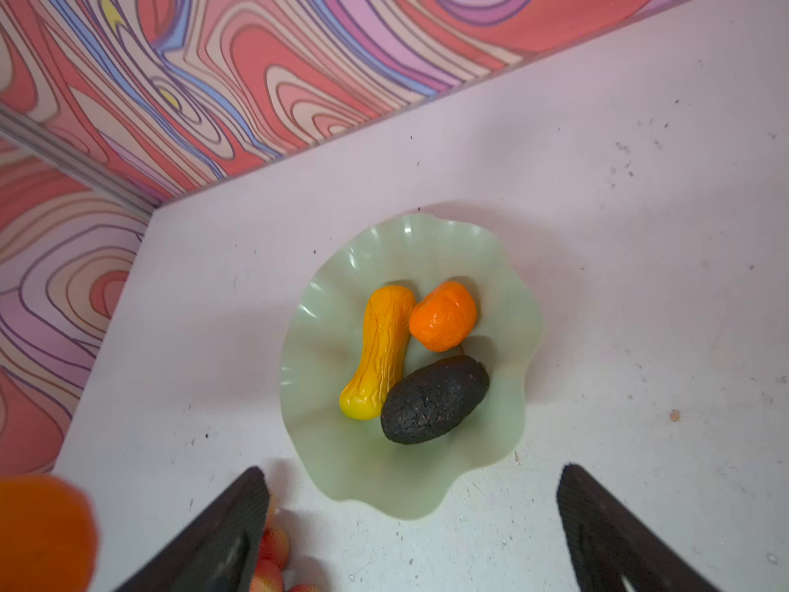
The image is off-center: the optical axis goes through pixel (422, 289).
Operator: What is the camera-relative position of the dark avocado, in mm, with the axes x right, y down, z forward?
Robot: 21, 73, 255
